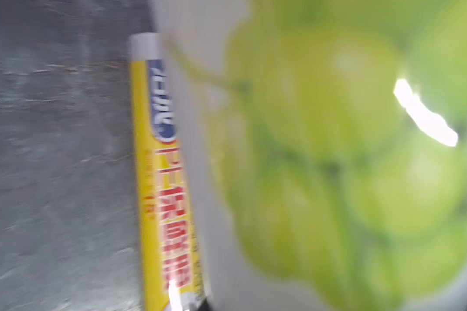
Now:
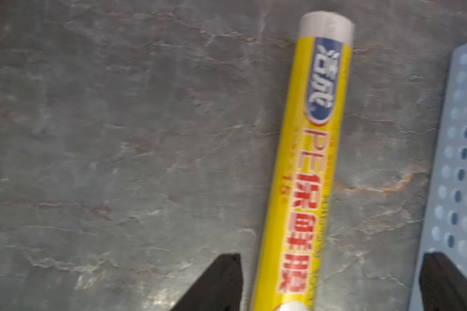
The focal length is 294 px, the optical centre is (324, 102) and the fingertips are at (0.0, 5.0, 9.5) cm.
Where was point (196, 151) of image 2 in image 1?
[41, 199]
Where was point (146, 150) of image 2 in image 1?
out of view
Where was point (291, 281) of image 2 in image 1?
[175, 279]
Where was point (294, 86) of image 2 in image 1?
[137, 112]
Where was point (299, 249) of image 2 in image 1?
[176, 252]
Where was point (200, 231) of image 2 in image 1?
[70, 269]
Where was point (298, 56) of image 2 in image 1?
[134, 82]
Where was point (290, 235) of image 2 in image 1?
[164, 244]
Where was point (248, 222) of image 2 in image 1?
[123, 243]
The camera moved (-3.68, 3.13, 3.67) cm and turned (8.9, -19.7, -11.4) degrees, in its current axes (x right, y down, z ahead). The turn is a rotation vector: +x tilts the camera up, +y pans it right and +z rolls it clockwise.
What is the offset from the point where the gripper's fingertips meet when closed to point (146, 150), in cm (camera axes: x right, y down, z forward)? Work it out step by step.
In image 1: out of view, so can't triangulate
Depth by eye ≈ 19.4 cm
Right of the camera ≈ -11.8 cm
Down from the camera ≈ 3.0 cm
From the fingertips = (right, down, depth) - fingertips = (-11.8, 3.0, 19.4) - (0.0, 5.0, 9.5) = (-11.8, -2.0, 9.9) cm
Between the fingers? no
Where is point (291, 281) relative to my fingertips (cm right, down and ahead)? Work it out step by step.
In image 1: (175, 279)
Lens distortion: small
Corrected for the turn = (175, 279) rotated by (-8.9, 19.7, 11.4) degrees = (244, 296)
Disparity in x = 244 - 291 = -47 px
Pixels from centre = 244 - 324 = -80 px
Depth = (focal length × move right - pixels from centre × move ahead) / disparity = (294 × (-3.68) - (-80) × 3.67) / (-47) = (-1081.92 - (-293.6)) / (-47) = -788.32 / (-47) = 16.8 cm
Right of the camera ≈ -1.8 cm
Down from the camera ≈ 9.7 cm
From the fingertips = (right, down, depth) - fingertips = (-1.8, 9.7, 16.8) - (0.0, 5.0, 9.5) = (-1.8, 4.7, 7.3) cm
Between the fingers? no
